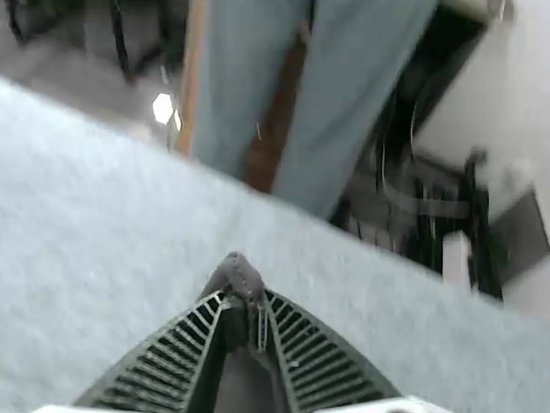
Q: Depth of the spot at (491,108) from the viewer? Answer in meters. Format: JSON
A: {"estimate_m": 1.638}
Q: How far is the spot at (179,194) from where the picture was taken? Answer in meters. Format: JSON
A: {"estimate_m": 0.466}
Q: How far is the spot at (447,367) away from the spot at (408,312)? Answer in meters. Format: JSON
A: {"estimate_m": 0.065}
Q: the depth at the spot at (447,367)? Answer in meters. Format: JSON
A: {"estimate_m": 0.437}
Q: Camera-to-spot at (408,312) range? Answer in meters. Format: JSON
A: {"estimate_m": 0.464}
Q: In this picture, how far from the camera is the spot at (209,77)? Answer in meters. Format: JSON
A: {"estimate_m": 0.813}
Q: How far is the spot at (42,248) to the spot at (62,382)? Answer in meters. Format: JSON
A: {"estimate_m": 0.124}
